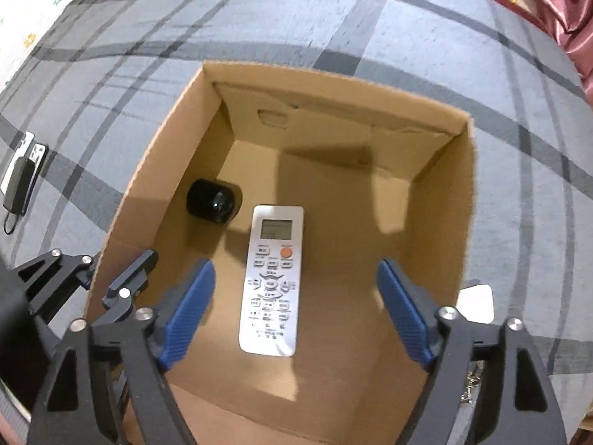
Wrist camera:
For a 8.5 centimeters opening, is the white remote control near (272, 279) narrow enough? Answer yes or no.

yes

